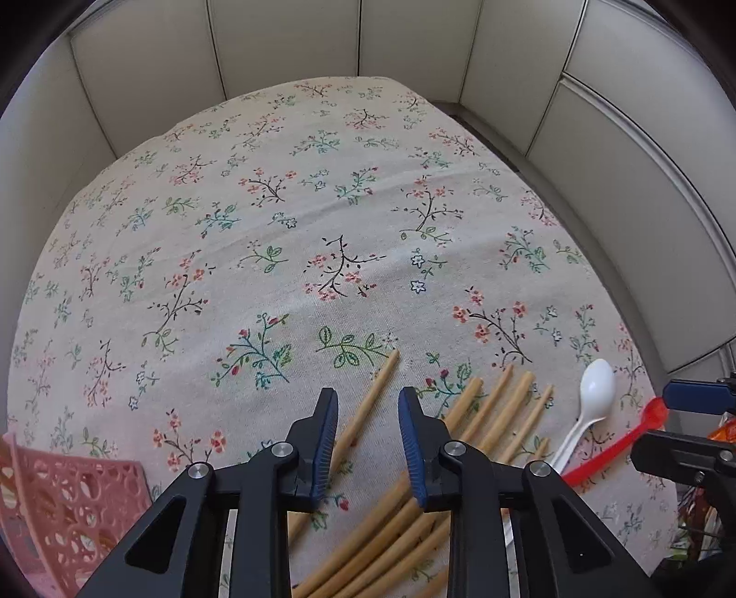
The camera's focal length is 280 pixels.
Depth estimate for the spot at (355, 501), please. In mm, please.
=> 125 millimetres.
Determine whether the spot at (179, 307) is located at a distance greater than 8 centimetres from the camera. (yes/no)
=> Yes.
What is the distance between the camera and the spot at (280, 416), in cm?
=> 14.0 centimetres.
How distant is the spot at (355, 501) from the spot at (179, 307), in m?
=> 0.166 metres.
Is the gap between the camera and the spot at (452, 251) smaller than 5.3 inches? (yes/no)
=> No.
